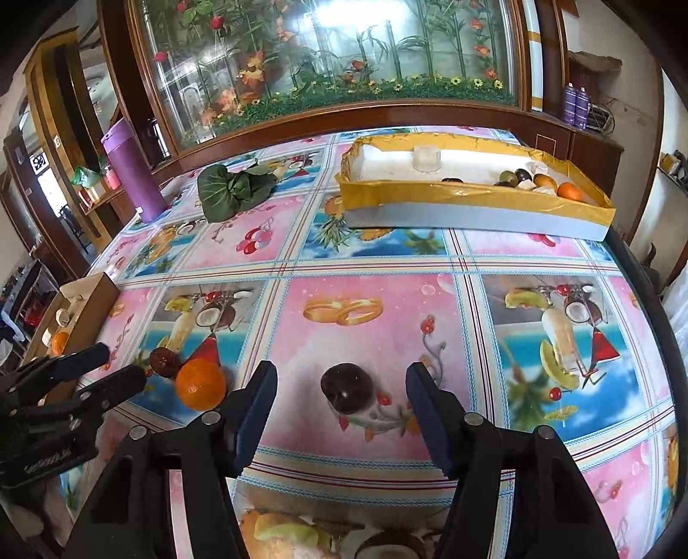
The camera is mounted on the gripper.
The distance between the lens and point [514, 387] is 11.9 cm.
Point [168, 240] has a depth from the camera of 31.7 cm.
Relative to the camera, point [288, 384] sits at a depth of 14.9 cm.
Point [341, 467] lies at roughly 11.3 cm from the camera.
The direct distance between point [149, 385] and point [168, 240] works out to 23.7 cm.
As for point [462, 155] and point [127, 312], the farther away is point [462, 155].
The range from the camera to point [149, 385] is 16.2 cm.
